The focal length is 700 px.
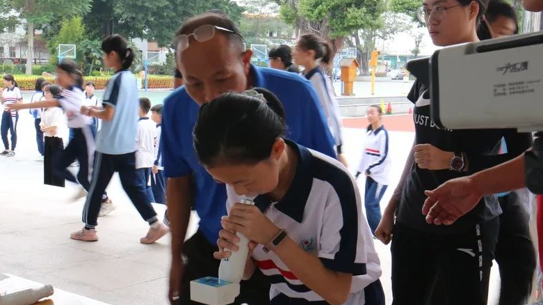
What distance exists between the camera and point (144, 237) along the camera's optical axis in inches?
202

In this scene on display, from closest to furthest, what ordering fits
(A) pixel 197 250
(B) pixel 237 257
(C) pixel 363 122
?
1. (B) pixel 237 257
2. (A) pixel 197 250
3. (C) pixel 363 122

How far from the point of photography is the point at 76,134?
5.58m

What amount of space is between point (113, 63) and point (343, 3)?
38.8 feet

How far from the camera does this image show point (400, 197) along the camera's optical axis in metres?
2.30

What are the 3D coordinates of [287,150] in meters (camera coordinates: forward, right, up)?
(1.54, 0.03, 0.00)

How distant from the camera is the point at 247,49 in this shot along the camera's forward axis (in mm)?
1914

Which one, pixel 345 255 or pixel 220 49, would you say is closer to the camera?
pixel 345 255

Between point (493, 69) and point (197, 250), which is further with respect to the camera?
point (197, 250)

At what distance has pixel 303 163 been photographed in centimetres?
151

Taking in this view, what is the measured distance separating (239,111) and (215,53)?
406 millimetres

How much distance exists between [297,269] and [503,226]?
1.72 metres

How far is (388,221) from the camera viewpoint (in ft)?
7.61

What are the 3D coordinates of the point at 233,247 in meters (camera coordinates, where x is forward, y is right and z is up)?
(1.39, -0.07, -0.19)

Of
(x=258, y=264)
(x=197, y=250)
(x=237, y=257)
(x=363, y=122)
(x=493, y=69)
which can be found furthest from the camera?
(x=363, y=122)

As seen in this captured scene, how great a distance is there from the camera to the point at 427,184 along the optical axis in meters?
2.16

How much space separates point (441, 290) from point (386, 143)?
285 cm

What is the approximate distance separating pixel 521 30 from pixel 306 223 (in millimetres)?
2925

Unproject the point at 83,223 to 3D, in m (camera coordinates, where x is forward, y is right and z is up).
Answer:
(5.52, -1.49, -0.57)

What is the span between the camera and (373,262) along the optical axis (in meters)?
1.58

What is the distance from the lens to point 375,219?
586 cm

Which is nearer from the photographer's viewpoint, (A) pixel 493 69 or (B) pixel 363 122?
(A) pixel 493 69

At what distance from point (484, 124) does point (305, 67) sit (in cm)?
369
